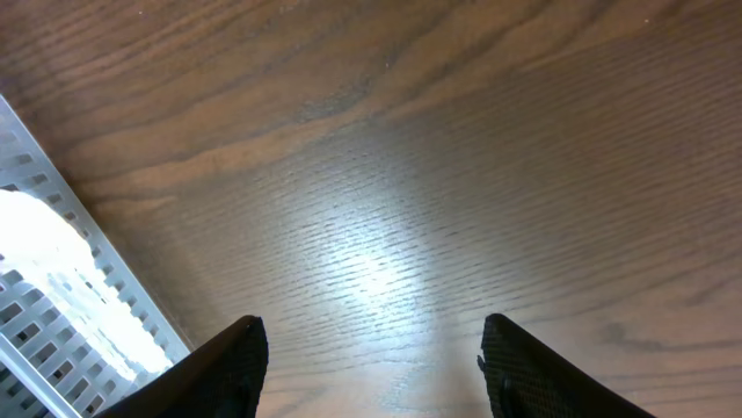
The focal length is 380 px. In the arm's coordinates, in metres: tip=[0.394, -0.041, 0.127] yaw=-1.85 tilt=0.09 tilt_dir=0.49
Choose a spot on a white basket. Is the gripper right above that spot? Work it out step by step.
White basket: at (73, 377)
Going straight down, the gripper lands at: (382, 182)
Error right in the image ≈ -0.165 m
Error up in the image ≈ -0.095 m
Image right, in the arm's axes = (cos(yaw), sin(yaw)) = (cos(-1.85), sin(-1.85)) = (-0.276, -0.961)
Image up, in the arm's axes = (-sin(yaw), cos(yaw)) = (0.961, -0.276)
Move = error right × image right + error up × image up = -0.165 × (-0.276, -0.961) + (-0.095) × (0.961, -0.276) = (-0.046, 0.185) m
Target = tip + move = (0.394, -0.041) + (-0.046, 0.185) = (0.348, 0.144) m
Length of the move = √((-0.046)² + 0.185²) = 0.191 m
Lined up (within 0.02 m)? 0.191 ≥ 0.02, so no
